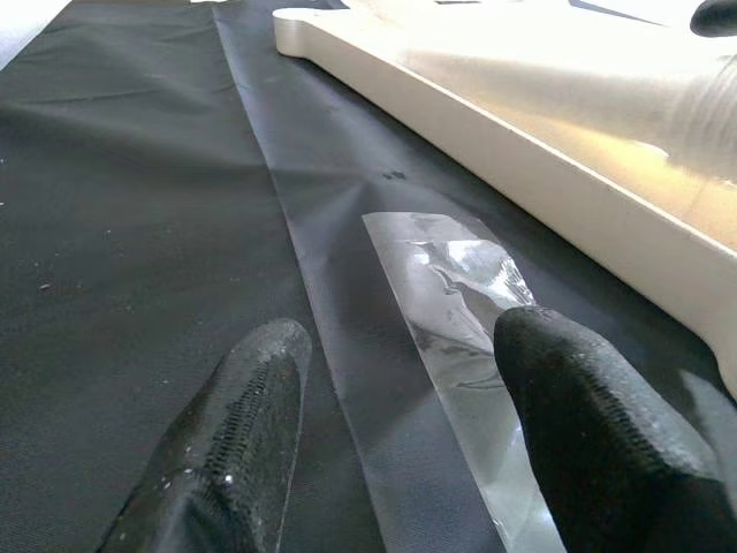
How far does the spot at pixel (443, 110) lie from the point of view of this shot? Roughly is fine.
11 in
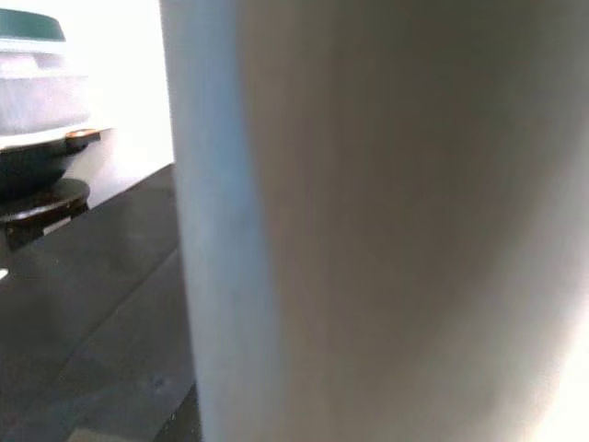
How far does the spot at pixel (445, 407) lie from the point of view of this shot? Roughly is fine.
3 in
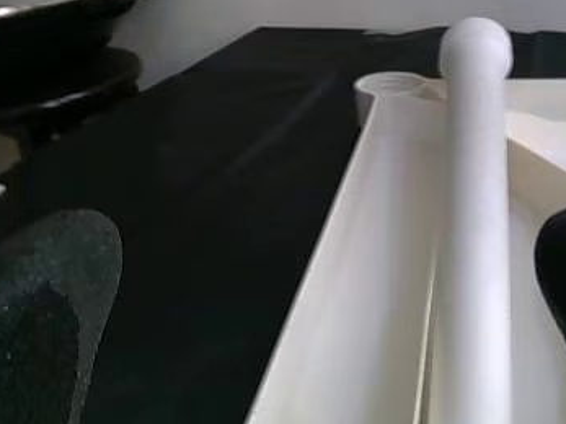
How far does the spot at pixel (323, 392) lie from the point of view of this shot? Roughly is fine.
11 in
